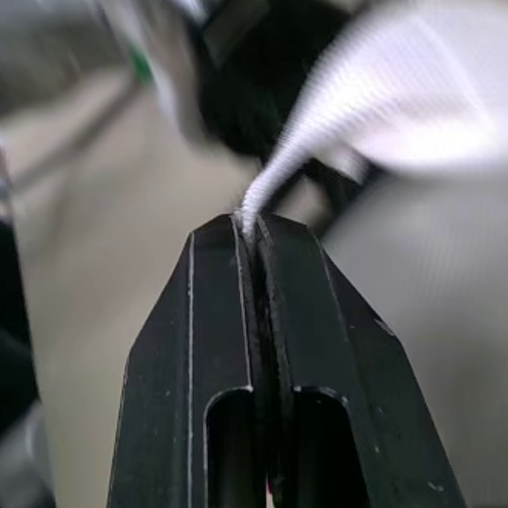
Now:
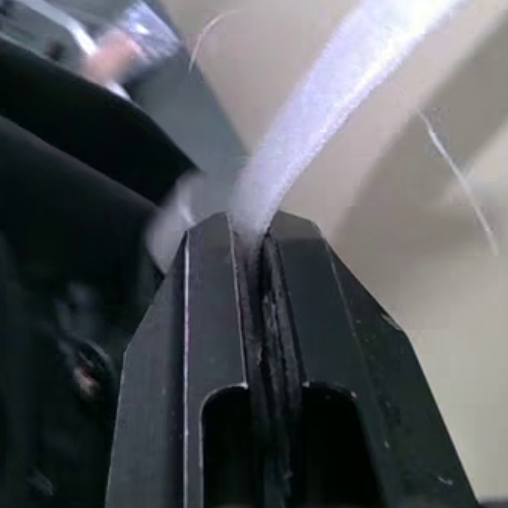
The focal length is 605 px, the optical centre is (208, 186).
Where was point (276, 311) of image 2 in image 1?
on the gripper
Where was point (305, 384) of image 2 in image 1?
on the gripper
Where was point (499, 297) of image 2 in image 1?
out of view
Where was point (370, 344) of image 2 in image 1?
on the gripper
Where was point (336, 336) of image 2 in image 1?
on the gripper
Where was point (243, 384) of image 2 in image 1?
on the gripper
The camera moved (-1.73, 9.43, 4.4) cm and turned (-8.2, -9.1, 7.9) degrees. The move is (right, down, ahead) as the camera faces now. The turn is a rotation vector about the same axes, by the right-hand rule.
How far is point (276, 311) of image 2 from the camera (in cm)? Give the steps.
Same point in image 1: it moves with the camera, so can't triangulate
Estimated depth ≈ 7.2 cm
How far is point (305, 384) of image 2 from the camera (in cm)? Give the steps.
Same point in image 1: it moves with the camera, so can't triangulate
Estimated depth ≈ 6.2 cm
